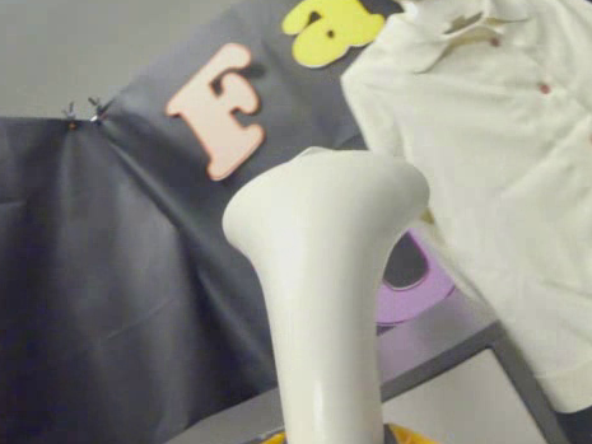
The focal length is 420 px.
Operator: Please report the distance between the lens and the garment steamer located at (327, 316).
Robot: It's 0.131 metres away.
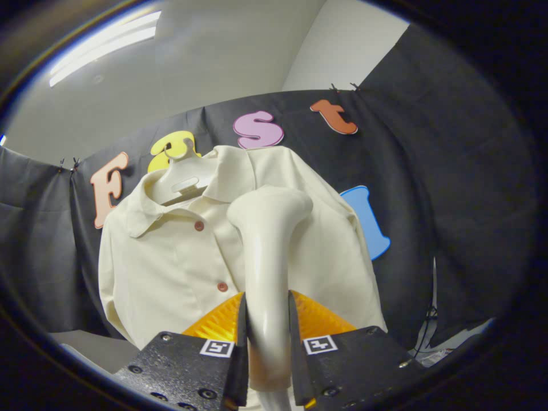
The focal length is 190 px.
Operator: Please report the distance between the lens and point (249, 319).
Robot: It's 0.104 metres away.
